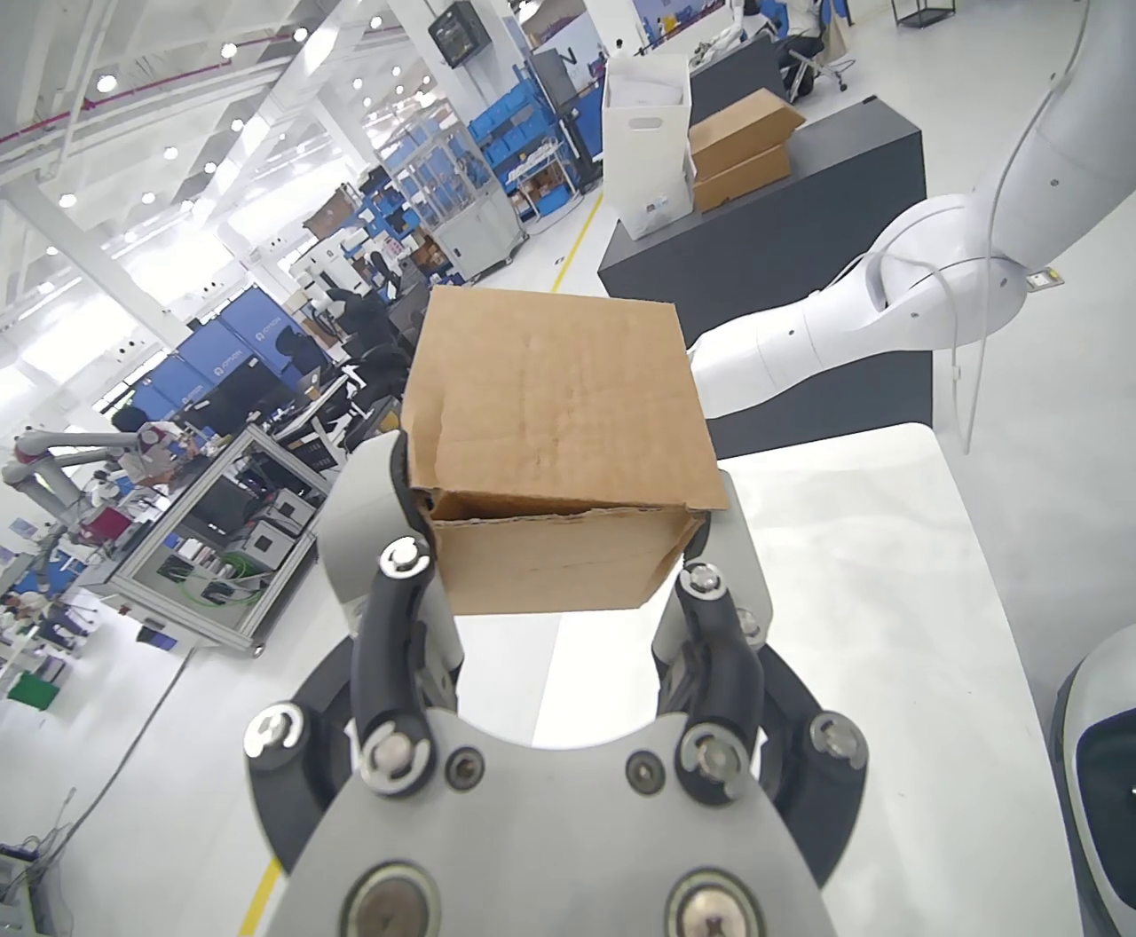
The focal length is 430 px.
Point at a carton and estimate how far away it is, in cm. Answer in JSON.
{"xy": [560, 460], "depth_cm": 10.6}
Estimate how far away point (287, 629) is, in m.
2.602
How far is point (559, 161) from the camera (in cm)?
624.7
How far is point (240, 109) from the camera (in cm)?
589.2
